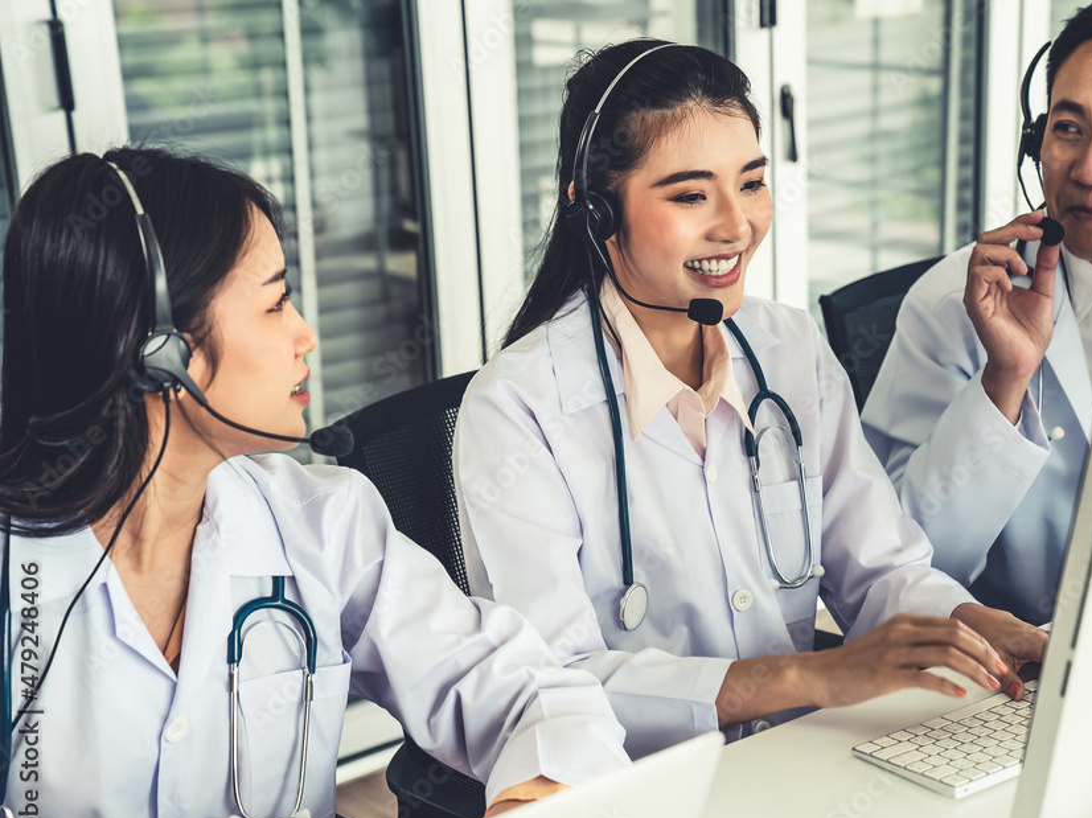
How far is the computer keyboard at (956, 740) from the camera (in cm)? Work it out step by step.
Opposite edges: (852, 752), (1037, 684)
True size ≈ 18.5 cm
Apparent size = √((1037 − 852)² + (752 − 684)²) = 197 px
Focal length ≈ 1190 px
Distance = focal length × true size ÷ apparent size = 1190 × 18.5 ÷ 197 = 111.8 cm
